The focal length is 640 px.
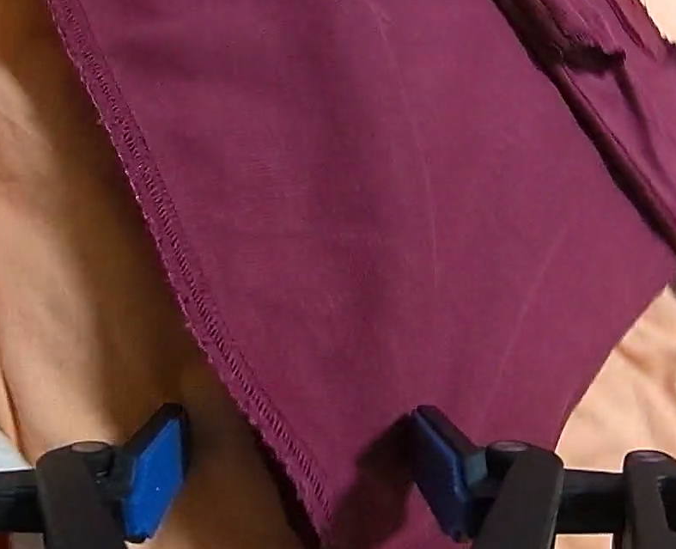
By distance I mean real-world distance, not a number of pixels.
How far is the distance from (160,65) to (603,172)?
0.265 metres

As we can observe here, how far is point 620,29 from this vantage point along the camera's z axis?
0.402 meters

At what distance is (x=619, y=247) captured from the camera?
312mm

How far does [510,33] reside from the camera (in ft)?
1.012

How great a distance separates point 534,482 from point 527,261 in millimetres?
175

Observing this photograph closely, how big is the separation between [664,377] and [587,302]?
9.5 cm

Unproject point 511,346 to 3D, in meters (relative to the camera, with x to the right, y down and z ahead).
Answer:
(0.064, 0.027, 0.231)

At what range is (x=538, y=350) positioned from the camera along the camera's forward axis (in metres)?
0.242

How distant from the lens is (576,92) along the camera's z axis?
32.7cm

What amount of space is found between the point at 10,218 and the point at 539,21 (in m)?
0.283

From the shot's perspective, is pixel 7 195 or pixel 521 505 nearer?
pixel 521 505

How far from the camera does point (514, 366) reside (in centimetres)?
23.0

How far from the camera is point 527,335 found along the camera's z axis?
0.239 meters

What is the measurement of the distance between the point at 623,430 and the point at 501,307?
4.26 inches

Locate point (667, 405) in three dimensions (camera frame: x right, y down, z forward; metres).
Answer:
(0.184, 0.072, 0.318)

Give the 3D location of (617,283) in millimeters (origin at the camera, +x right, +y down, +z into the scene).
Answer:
(140, 4, 299)

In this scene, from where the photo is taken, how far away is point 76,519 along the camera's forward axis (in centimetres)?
6.9

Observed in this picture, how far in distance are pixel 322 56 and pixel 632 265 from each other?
0.726ft

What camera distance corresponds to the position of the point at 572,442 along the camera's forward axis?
0.247m
